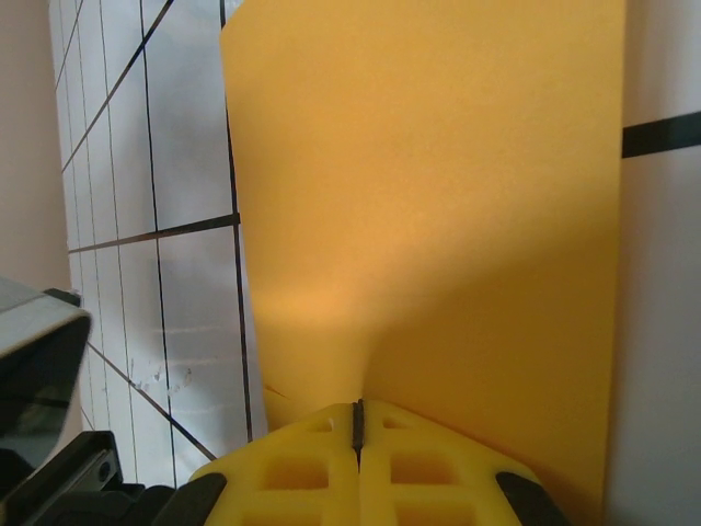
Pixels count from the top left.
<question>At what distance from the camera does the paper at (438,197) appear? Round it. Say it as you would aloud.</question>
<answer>seven centimetres</answer>
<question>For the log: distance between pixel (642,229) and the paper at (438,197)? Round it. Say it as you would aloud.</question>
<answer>three centimetres</answer>
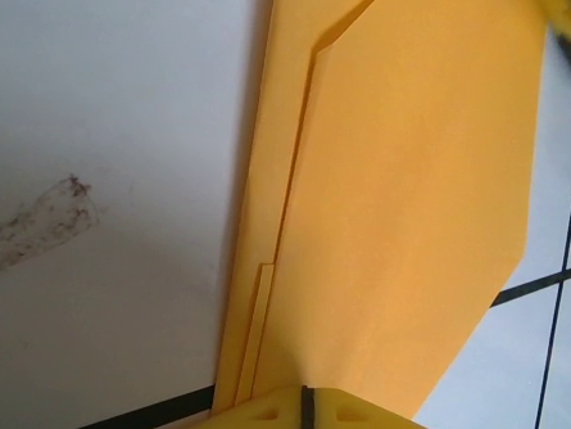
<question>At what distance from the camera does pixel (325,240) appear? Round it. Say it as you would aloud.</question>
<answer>nine centimetres</answer>
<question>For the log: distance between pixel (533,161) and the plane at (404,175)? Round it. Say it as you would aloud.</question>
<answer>six centimetres</answer>
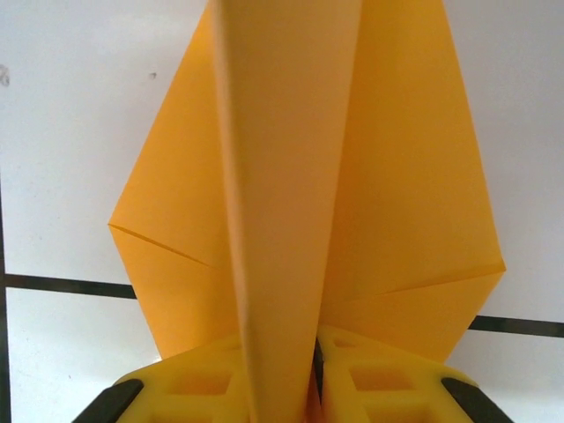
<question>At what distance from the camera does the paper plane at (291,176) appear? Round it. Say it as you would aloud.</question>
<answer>six centimetres</answer>
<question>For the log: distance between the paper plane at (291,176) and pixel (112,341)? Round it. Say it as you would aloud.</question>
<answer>eight centimetres</answer>
